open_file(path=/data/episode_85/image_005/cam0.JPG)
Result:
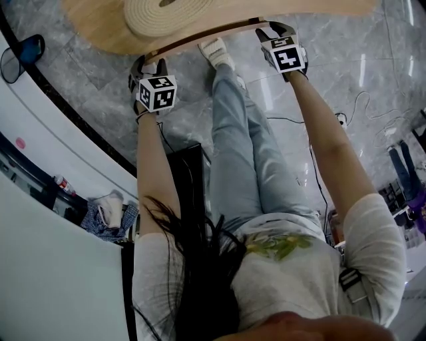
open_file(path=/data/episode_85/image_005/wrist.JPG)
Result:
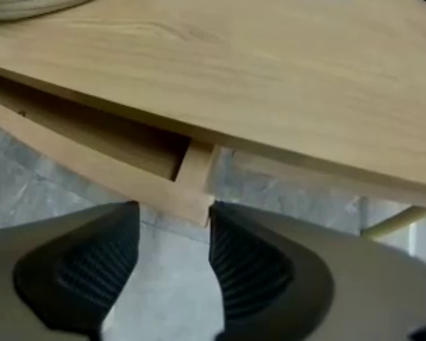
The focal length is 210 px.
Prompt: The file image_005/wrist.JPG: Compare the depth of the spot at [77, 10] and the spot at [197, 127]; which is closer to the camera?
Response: the spot at [197, 127]

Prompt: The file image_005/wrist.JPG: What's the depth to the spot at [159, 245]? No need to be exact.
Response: 49 cm

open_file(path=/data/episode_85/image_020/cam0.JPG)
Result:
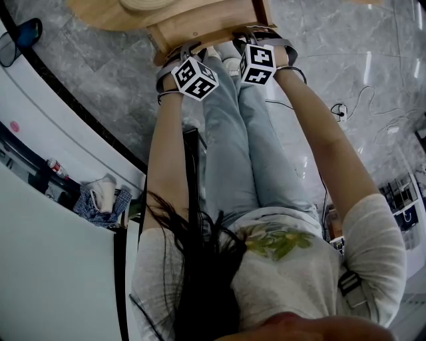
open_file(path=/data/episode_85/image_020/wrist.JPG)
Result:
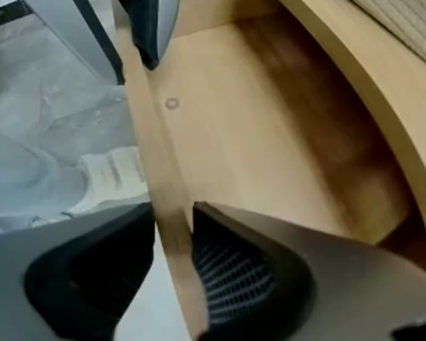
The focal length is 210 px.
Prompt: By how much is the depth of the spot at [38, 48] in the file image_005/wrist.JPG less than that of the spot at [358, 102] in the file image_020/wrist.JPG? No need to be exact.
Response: 10 cm

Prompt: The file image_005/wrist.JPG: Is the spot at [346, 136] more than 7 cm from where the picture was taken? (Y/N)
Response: Y

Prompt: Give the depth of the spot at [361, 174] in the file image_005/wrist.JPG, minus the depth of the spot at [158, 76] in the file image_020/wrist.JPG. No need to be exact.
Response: -10 cm

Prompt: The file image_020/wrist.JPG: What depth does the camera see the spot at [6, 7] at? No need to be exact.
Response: 48 cm

